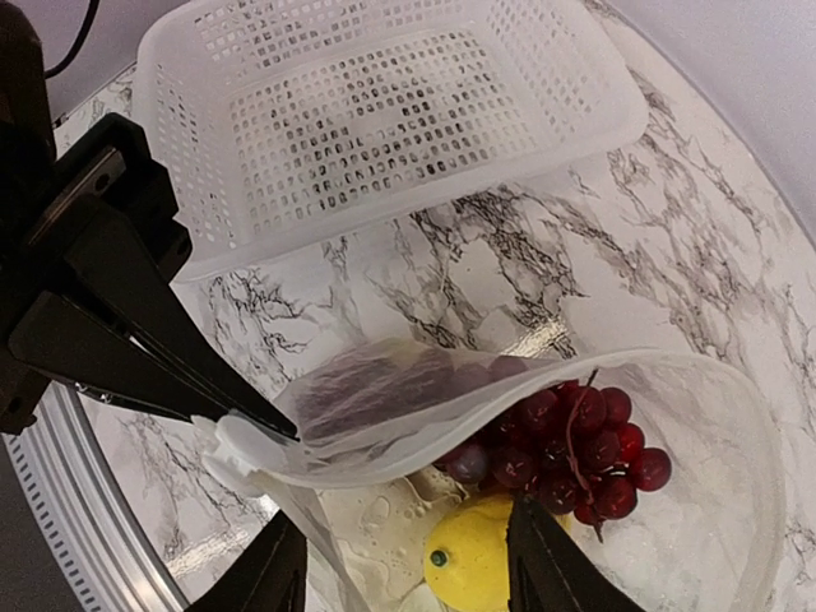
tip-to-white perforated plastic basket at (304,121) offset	8.4 centimeters to the left, 7.3 centimeters up, 34.6 centimeters forward
